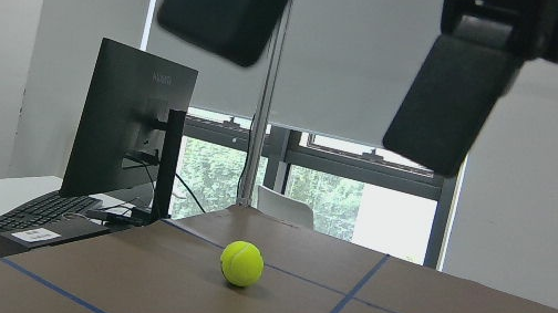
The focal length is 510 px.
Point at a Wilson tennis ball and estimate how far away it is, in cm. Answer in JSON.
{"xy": [241, 258], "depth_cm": 78.6}
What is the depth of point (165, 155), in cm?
116.8
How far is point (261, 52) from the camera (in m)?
0.17
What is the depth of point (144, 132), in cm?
118.9
